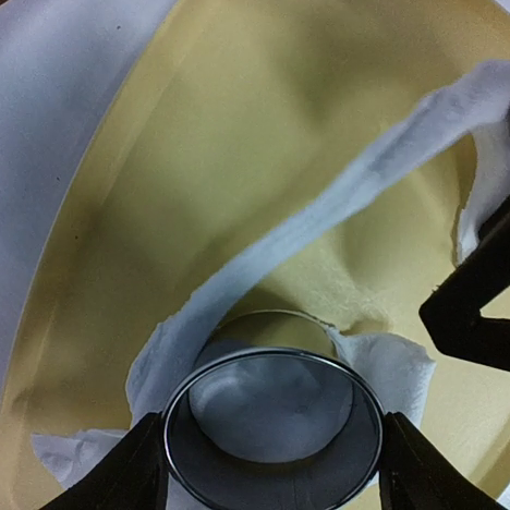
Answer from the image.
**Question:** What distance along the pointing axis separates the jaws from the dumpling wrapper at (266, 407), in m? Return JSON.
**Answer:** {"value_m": 0.014}

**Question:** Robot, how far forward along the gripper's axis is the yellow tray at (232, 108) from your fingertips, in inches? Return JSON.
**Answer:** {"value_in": 2.2}

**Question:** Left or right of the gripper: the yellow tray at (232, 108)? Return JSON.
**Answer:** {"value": "left"}

